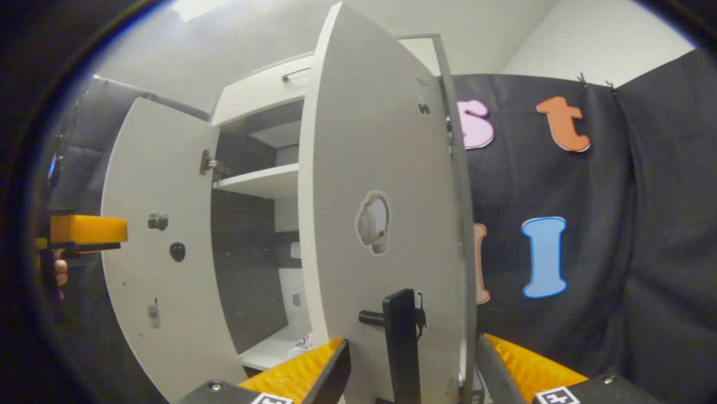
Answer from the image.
what is distance of pixel <507, 382> to the camera
[mm] Digits only.

64

What's the camera-distance offset of pixel <265, 283> beyond pixel <292, 374> (mm)? Digits only.

575

Taking pixel <310, 280> as the reference, how far behind it is pixel <556, 196> in depth (mm)? Digits only.

520

Any idea how far pixel <476, 222> is from pixel <265, 283> (mm)? Digits only.

722

For the log: distance between pixel <507, 382> and pixel <556, 196> (mm)? Digits only.

872

Depth reading at pixel <476, 222> (mm)? Digits only.

787

